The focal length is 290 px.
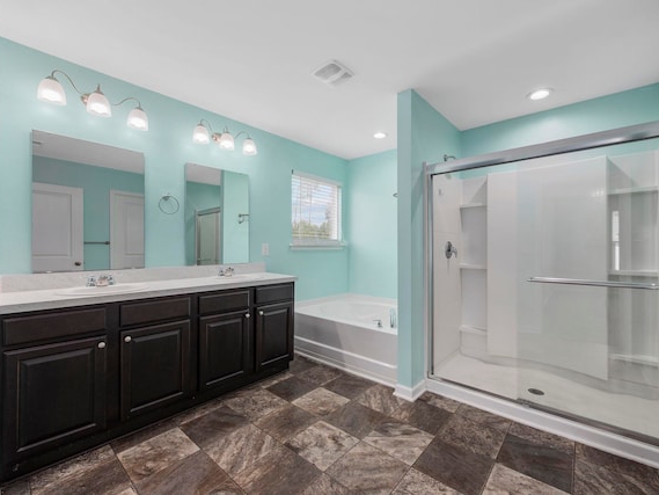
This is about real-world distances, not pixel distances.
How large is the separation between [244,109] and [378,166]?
1876 millimetres

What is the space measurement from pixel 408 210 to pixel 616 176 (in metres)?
1.44

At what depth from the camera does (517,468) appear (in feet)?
4.89

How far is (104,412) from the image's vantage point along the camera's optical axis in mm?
1746

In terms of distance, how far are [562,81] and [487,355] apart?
2.38 m

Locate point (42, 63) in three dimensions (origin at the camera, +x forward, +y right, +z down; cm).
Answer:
(202, -188, -121)

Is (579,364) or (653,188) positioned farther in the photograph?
(579,364)

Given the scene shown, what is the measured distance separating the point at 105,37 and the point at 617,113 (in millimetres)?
3821

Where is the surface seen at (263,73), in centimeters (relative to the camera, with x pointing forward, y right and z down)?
(220, -48, -130)

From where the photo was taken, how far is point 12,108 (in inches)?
76.0

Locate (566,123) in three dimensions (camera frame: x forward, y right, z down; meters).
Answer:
(2.54, 2.18, -1.14)

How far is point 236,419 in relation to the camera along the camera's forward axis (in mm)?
2031

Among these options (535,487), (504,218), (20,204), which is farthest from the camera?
(504,218)

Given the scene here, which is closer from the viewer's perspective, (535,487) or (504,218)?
(535,487)

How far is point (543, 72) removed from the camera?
2054mm

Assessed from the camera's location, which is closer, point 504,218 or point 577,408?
point 577,408

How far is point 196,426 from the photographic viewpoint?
195 centimetres

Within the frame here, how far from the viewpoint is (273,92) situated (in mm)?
2450

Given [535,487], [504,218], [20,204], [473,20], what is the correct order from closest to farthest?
[535,487] → [473,20] → [20,204] → [504,218]

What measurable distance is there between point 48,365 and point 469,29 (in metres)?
2.96

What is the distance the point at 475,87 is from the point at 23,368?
337 centimetres

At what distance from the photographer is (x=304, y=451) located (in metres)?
1.69

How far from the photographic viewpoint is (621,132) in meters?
1.61
